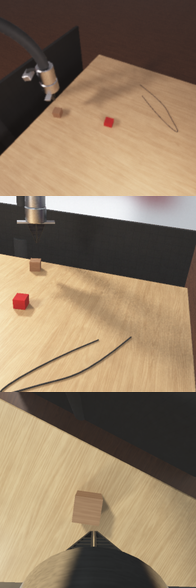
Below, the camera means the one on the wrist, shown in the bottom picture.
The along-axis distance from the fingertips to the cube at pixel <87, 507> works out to 7.0 centimetres.
